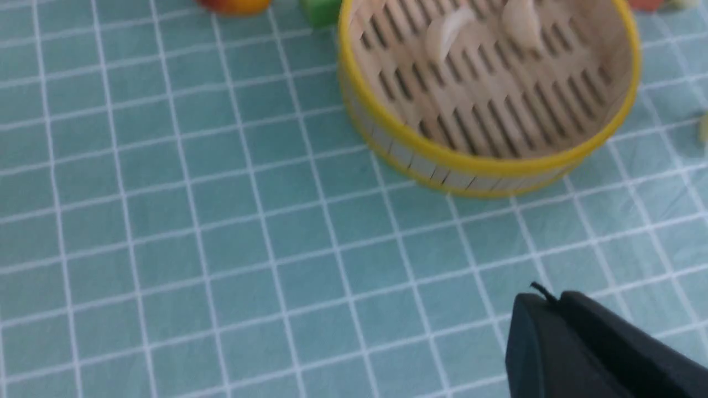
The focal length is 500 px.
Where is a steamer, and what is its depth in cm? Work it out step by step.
Pixel: (486, 165)
Edge pixels: (343, 98), (634, 98)
Size in the image = 634 − 343 = 291 px
True size ≈ 21.6 cm
Distance = focal length × true size ÷ size in the image = 500 × 21.6 ÷ 291 = 37.1 cm
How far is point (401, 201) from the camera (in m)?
0.40
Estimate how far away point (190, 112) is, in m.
0.41
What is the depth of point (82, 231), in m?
0.38
